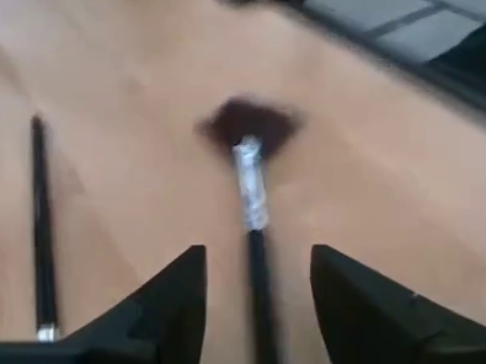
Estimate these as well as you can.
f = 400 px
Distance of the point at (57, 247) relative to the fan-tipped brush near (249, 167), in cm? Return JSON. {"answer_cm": 7.2}
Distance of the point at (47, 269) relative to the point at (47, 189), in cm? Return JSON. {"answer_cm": 3.6}
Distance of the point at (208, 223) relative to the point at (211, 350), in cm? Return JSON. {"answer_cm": 4.2}
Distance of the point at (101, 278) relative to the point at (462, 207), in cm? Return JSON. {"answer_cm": 12.1}
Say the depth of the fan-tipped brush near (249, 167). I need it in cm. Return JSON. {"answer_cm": 15.0}
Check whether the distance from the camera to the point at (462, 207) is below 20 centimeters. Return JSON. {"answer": true}
